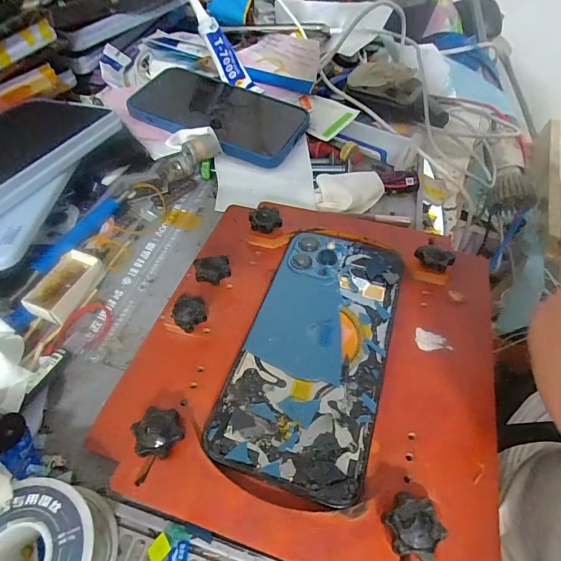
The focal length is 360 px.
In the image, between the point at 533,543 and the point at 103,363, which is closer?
the point at 103,363

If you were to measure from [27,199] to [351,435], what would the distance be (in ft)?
0.793

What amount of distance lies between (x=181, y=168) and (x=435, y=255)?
0.218 meters

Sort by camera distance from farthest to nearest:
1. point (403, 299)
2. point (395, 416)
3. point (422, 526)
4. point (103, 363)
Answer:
point (403, 299) → point (103, 363) → point (395, 416) → point (422, 526)

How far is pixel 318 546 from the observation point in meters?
0.143

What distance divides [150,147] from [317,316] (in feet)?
0.726

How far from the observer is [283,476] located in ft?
0.524

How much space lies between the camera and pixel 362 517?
150 millimetres

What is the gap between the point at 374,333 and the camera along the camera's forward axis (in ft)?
0.681

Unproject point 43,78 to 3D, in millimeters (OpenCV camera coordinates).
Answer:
(-215, -183, 326)

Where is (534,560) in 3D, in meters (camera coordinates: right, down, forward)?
(0.191, 0.210, 0.266)

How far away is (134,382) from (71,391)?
41 mm

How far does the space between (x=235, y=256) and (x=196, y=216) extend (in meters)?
0.064

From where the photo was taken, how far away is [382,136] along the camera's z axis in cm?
33.7

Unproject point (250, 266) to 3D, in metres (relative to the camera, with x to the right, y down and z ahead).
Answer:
(-0.022, -0.010, 0.252)

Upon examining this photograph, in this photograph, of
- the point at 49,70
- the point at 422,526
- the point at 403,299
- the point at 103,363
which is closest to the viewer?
the point at 422,526

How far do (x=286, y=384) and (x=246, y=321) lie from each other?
0.052 metres

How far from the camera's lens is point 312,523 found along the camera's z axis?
148 mm

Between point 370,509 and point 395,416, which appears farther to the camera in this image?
point 395,416

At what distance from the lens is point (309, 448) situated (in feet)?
0.550

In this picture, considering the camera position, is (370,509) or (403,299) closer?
(370,509)

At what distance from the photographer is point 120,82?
0.394 meters

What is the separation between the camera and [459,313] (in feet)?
0.745
